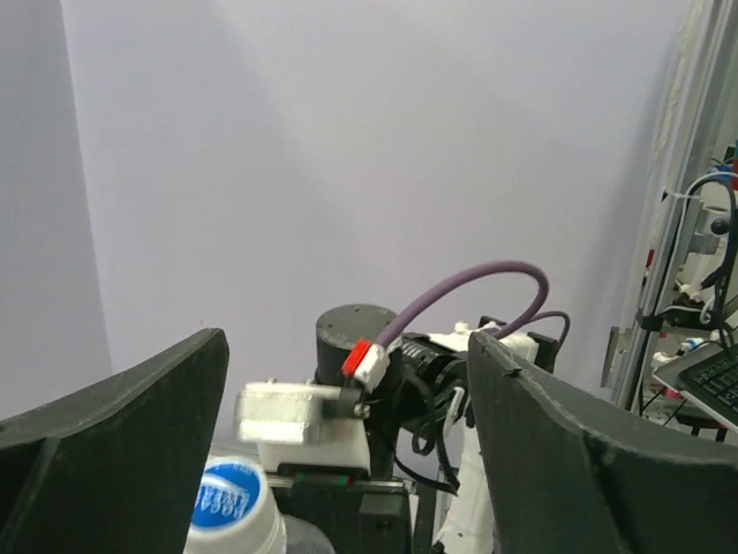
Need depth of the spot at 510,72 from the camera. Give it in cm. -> 78.8 cm
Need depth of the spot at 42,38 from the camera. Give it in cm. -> 82.3 cm
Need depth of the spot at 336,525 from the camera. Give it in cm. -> 25.2 cm
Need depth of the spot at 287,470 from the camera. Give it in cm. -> 25.8 cm
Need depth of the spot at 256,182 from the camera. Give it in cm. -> 89.9 cm
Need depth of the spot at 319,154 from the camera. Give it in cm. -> 86.7 cm
